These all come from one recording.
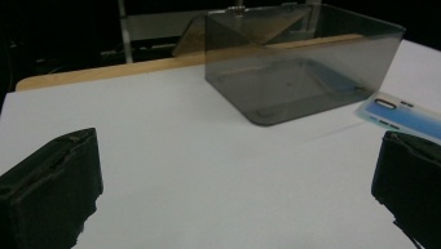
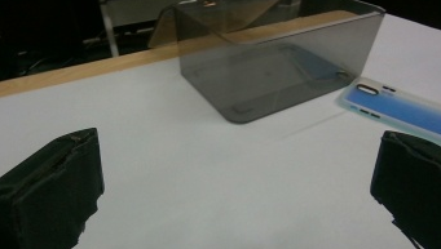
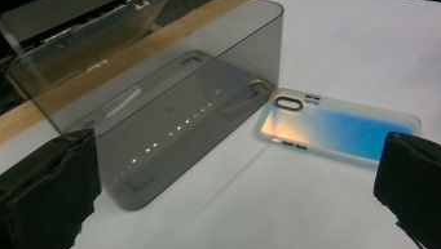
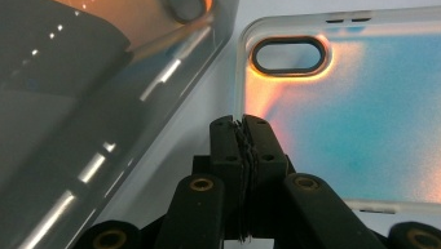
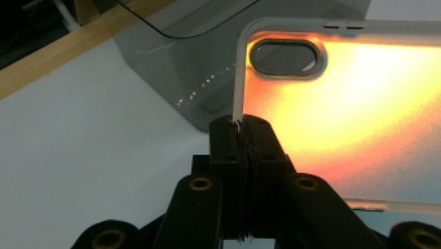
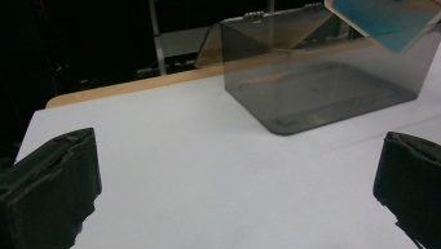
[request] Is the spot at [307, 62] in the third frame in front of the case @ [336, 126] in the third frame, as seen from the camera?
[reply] No
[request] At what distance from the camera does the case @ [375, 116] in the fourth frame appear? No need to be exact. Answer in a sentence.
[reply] The case @ [375, 116] in the fourth frame sits about 10cm away.
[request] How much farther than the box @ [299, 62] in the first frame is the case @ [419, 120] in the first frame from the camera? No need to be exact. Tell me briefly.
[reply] Estimated 7cm.
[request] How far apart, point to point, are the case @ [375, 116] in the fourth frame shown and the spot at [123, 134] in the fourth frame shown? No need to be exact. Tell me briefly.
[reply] approx 10cm
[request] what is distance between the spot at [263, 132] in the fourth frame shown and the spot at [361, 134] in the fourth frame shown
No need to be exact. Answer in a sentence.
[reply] The distance is about 4cm.
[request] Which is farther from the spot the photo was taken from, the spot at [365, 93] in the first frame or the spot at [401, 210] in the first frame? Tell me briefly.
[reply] Probably the spot at [365, 93] in the first frame.
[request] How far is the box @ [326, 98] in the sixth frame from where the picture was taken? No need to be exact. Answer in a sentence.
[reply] I'd estimate 31cm.
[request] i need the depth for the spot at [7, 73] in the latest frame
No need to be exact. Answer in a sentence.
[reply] I'd say 133cm.
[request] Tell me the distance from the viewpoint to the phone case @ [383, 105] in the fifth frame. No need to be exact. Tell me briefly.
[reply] Close to 10cm.
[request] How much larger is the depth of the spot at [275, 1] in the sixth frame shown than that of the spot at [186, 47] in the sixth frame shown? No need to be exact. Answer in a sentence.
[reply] The spot at [275, 1] in the sixth frame shown sits 39cm further back.
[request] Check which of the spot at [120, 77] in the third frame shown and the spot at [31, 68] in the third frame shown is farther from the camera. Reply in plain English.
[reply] The spot at [120, 77] in the third frame shown, by depth.
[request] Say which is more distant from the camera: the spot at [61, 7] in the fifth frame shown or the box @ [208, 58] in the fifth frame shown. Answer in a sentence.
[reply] That's the spot at [61, 7] in the fifth frame shown.
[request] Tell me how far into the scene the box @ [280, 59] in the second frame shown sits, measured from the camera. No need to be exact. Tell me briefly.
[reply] 30cm.
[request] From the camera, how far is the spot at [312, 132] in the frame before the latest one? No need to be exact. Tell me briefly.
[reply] Roughly 11cm from the viewpoint.
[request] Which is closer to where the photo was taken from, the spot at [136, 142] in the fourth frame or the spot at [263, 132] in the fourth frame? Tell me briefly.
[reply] The spot at [263, 132] in the fourth frame.
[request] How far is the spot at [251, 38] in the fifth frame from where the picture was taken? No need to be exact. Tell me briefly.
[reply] 10cm.
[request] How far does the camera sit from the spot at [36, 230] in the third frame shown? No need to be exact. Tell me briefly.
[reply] Maybe 6cm.
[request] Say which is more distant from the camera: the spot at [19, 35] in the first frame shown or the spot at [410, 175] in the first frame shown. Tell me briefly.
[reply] The spot at [19, 35] in the first frame shown.
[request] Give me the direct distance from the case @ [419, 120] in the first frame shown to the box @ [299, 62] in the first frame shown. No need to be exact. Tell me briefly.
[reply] Approximately 20cm.
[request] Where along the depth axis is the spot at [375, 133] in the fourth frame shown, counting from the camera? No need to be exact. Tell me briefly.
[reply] 10cm from the camera.
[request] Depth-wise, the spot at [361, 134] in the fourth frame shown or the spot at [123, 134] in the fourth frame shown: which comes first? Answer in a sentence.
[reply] The spot at [361, 134] in the fourth frame shown is the nearer one.
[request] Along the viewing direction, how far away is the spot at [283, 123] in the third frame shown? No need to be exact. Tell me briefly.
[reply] About 30cm.
